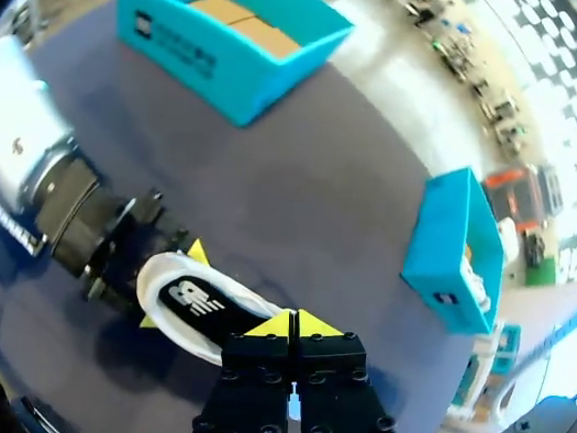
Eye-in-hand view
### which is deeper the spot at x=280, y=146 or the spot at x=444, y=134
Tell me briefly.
It would be the spot at x=444, y=134.

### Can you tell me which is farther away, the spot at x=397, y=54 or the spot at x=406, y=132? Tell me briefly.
It would be the spot at x=397, y=54.

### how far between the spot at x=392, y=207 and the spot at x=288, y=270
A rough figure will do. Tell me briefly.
I'd say 0.28m.

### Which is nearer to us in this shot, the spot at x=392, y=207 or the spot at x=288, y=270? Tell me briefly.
The spot at x=288, y=270, it seems.

